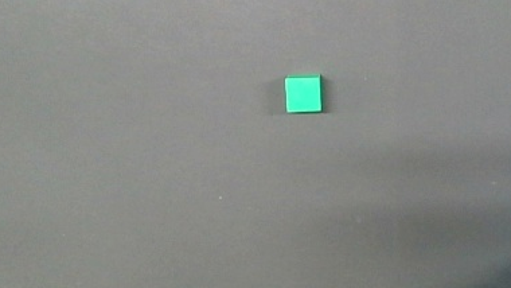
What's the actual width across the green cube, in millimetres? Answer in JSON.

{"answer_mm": 37}

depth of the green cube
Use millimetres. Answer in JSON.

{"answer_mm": 559}

